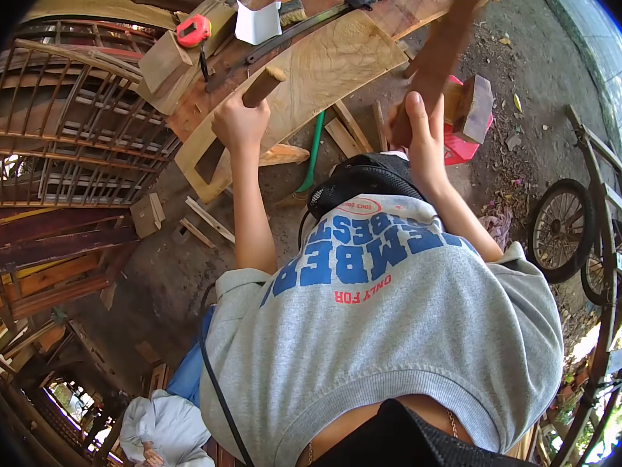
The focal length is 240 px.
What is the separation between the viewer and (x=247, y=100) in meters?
0.28

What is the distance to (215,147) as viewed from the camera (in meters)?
0.35

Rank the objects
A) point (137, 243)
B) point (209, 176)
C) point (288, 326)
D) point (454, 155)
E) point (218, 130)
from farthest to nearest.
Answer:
point (137, 243)
point (454, 155)
point (209, 176)
point (218, 130)
point (288, 326)

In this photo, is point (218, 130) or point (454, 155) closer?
point (218, 130)

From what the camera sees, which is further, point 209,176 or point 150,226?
point 150,226

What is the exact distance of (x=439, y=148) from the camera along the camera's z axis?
0.739 ft

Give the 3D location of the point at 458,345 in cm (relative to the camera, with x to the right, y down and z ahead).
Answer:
(11.0, 8.4, 13.9)

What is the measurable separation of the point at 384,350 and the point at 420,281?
6.5 cm

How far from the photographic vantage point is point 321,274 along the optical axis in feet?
0.75

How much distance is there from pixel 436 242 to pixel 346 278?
0.302 ft

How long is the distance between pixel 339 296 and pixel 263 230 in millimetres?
195

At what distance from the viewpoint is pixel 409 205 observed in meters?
0.33

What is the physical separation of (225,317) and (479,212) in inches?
58.60

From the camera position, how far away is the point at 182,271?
1.66m

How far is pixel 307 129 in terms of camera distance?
1186 millimetres

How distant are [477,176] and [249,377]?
150.5cm

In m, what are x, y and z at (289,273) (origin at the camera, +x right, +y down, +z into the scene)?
(-0.022, 0.040, 0.239)

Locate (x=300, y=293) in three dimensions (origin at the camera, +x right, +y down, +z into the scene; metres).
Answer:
(-0.010, 0.056, 0.217)

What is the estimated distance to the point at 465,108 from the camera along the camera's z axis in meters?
0.59

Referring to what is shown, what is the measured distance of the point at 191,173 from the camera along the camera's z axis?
0.41 meters

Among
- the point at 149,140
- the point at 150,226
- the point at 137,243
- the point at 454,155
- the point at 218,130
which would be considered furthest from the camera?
the point at 137,243

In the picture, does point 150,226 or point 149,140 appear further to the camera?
point 150,226

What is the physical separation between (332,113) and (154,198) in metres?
1.26
